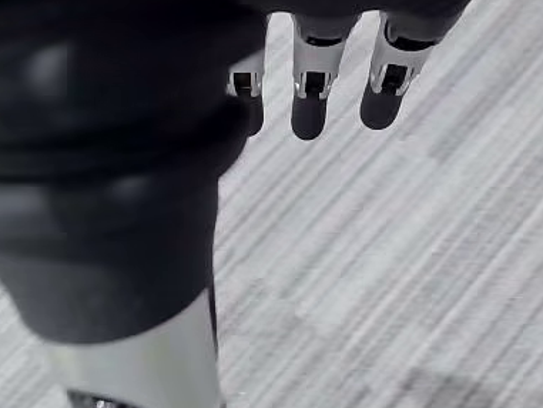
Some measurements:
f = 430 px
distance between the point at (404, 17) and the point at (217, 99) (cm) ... 6.5
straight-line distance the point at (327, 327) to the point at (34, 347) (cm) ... 47.8
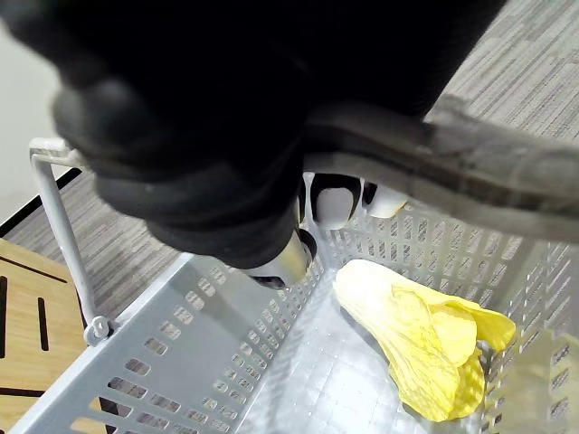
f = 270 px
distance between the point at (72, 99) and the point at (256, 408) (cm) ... 33.3
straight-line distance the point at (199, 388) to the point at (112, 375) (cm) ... 8.4
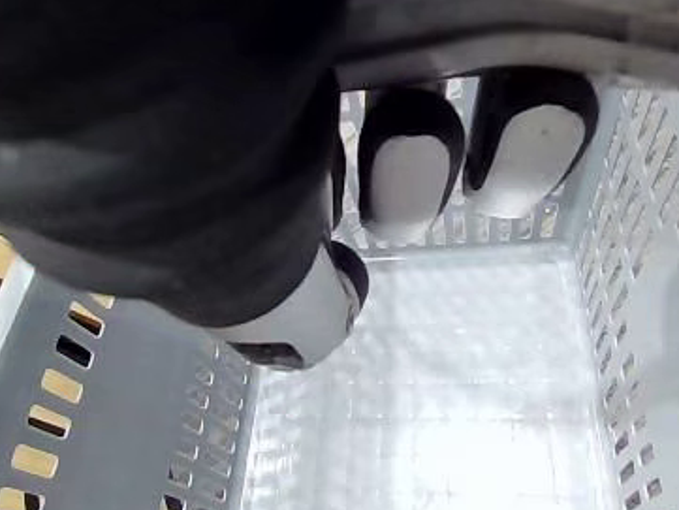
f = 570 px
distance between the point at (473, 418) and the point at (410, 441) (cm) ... 3.8
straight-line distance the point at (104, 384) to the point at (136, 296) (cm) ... 19.4
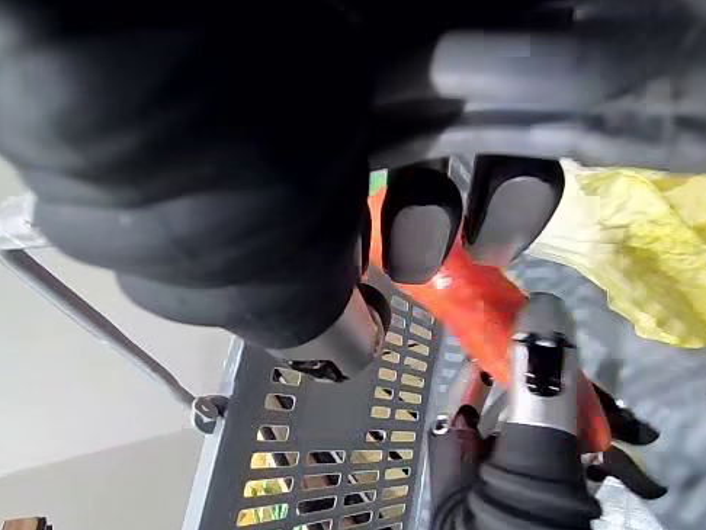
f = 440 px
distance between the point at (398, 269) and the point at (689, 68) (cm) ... 7.0
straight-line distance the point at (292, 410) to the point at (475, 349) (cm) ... 11.2
